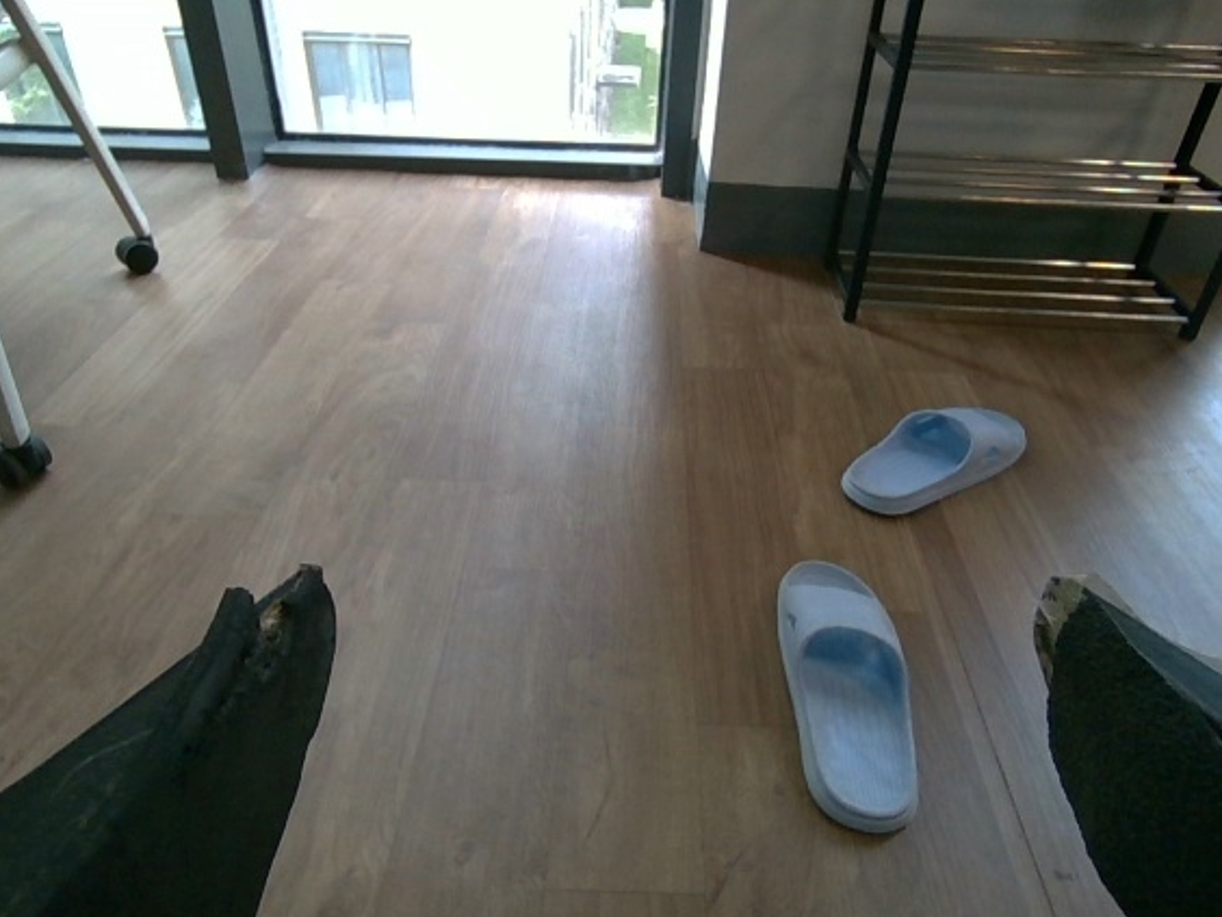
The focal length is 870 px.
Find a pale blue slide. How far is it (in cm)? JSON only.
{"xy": [839, 640], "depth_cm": 68.4}
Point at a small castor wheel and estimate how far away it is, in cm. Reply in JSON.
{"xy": [16, 467], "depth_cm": 87.8}
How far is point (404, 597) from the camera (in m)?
0.774
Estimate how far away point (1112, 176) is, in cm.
125.3
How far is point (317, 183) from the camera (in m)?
1.707
